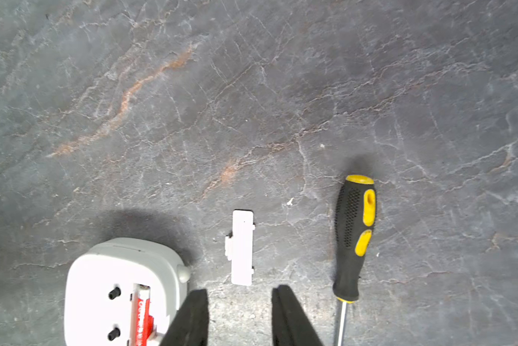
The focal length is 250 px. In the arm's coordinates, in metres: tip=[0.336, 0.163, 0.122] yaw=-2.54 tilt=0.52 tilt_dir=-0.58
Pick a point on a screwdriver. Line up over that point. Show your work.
Screwdriver: pixel (351, 243)
Going straight down, the gripper lands at: (271, 233)
Offset right in the image ≈ 0.057 m
Offset up in the image ≈ 0.002 m
Image right, in the arm's axes = (cos(yaw), sin(yaw)) = (cos(-2.54), sin(-2.54)) = (-0.824, -0.566)
Image up, in the arm's axes = (-sin(yaw), cos(yaw)) = (0.566, -0.824)
Move = offset right × image right + offset up × image up = 0.057 × (-0.824, -0.566) + 0.002 × (0.566, -0.824) = (-0.046, -0.034) m
Goal = tip + move = (0.336, 0.163) + (-0.046, -0.034) = (0.290, 0.129) m
Length of the move = √((-0.046)² + (-0.034)²) = 0.057 m
Lined up to begin with (within 0.02 m)? 0.057 ≥ 0.02, so no
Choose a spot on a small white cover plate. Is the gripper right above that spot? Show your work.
Small white cover plate: pixel (242, 247)
Going straight down, the gripper lands at: (271, 233)
Offset right in the image ≈ -0.024 m
Offset up in the image ≈ -0.012 m
Image right, in the arm's axes = (cos(yaw), sin(yaw)) = (cos(-2.54), sin(-2.54)) = (-0.824, -0.566)
Image up, in the arm's axes = (-sin(yaw), cos(yaw)) = (0.566, -0.824)
Move = offset right × image right + offset up × image up = -0.024 × (-0.824, -0.566) + (-0.012) × (0.566, -0.824) = (0.013, 0.023) m
Goal = tip + move = (0.336, 0.163) + (0.013, 0.023) = (0.349, 0.186) m
Length of the move = √(0.013² + 0.023²) = 0.026 m
Lined up (within 0.02 m)? 0.026 ≥ 0.02, so no
